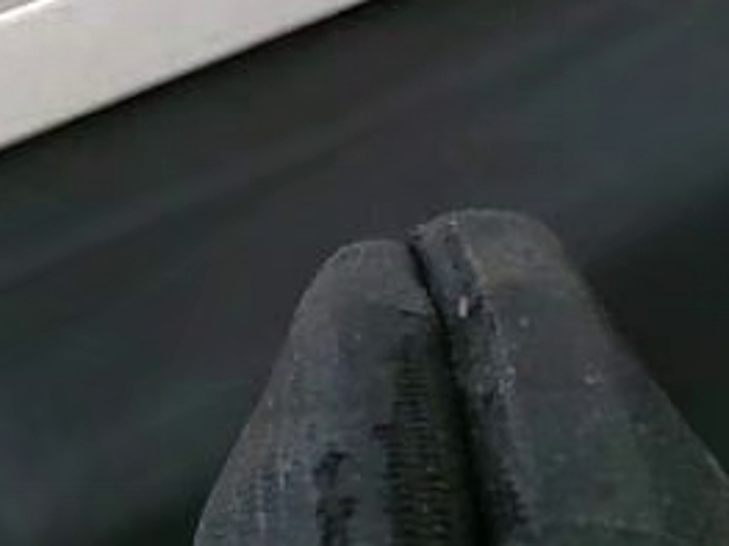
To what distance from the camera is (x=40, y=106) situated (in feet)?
0.922

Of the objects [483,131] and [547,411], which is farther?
[483,131]

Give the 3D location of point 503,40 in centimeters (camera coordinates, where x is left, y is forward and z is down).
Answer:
(-3.7, 29.7, -6.3)

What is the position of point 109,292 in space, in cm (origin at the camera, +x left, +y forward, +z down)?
(5.4, 24.1, 0.4)

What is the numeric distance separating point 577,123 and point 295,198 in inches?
2.73

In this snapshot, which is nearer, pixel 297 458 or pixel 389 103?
pixel 297 458

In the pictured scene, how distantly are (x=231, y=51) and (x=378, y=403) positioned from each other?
241 millimetres

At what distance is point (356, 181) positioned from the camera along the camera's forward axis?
10.18 inches

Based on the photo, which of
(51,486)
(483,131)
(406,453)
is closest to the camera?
(406,453)

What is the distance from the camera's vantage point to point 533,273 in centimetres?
8.2

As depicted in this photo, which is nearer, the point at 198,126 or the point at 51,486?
the point at 51,486

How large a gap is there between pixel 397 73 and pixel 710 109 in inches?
3.10

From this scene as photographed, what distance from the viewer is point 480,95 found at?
0.278 meters

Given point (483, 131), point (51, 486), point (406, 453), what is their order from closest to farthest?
point (406, 453) → point (51, 486) → point (483, 131)

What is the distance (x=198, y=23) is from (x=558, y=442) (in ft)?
0.796

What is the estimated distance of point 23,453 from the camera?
21.2 centimetres

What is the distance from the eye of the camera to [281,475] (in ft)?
0.223

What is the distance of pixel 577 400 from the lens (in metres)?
0.070

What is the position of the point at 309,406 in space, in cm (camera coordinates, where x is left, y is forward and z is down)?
(0.3, 7.2, 0.8)

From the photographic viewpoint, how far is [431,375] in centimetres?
7.4

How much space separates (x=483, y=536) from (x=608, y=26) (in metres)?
0.251

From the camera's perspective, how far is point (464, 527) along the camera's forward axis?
65 millimetres

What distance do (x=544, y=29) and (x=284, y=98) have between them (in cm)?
7.3
